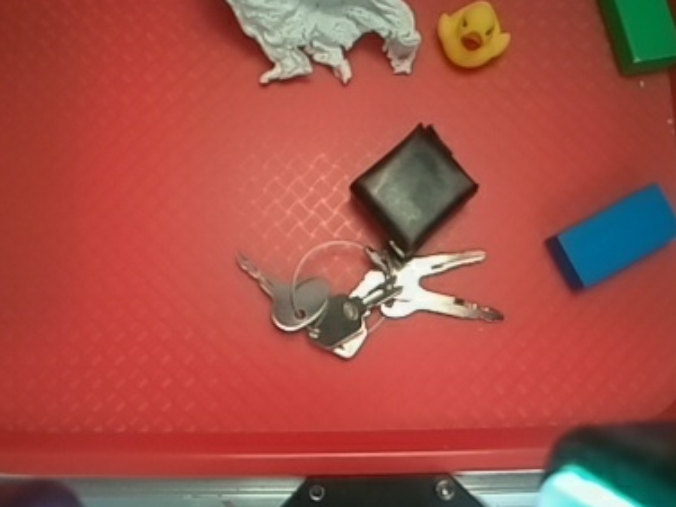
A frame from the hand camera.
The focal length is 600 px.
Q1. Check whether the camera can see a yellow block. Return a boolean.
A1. False

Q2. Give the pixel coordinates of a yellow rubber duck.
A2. (471, 36)

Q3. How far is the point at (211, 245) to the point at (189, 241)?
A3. Somewhere around 1.1 cm.

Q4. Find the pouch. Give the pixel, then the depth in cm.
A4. (414, 189), 28.5 cm

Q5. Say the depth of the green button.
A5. I'd need a view that shows the green button, and this one doesn't.

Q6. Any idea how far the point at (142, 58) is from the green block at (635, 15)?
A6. Around 26.0 cm, point to point.

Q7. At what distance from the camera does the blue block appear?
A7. 29.2 cm.

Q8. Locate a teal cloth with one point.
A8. I can't see the teal cloth here.

